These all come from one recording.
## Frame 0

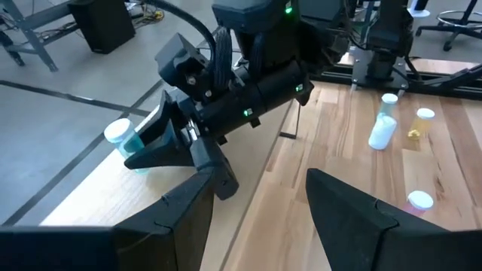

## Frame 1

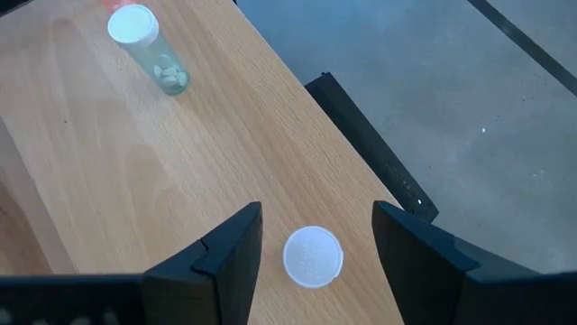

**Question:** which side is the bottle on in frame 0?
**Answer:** Left.

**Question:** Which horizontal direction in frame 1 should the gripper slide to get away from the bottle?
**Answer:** Right.

